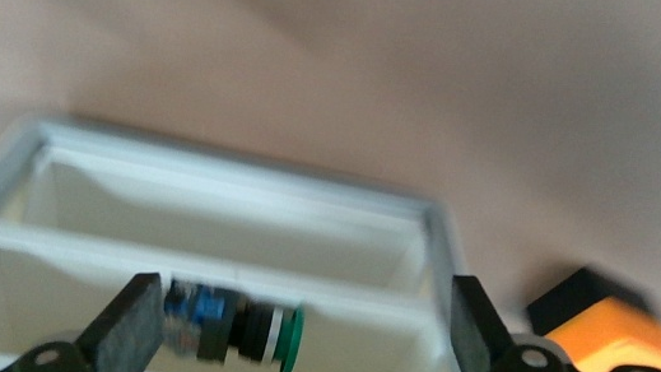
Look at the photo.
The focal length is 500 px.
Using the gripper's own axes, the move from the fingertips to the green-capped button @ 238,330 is 43 mm to the left, 60 mm down and 93 mm forward.
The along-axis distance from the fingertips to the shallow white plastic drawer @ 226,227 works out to 176 mm.
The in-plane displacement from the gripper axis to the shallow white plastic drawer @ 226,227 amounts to 67 mm to the left and 30 mm down.
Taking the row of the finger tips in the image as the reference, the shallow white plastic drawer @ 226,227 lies above it.
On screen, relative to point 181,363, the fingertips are higher.
